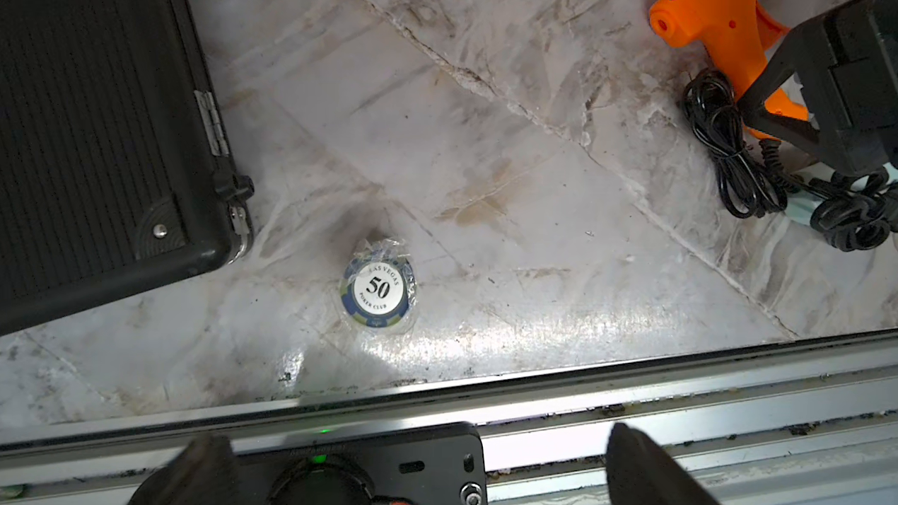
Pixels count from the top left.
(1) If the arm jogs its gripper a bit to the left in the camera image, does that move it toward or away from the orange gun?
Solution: Away from.
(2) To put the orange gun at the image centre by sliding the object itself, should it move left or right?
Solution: Left.
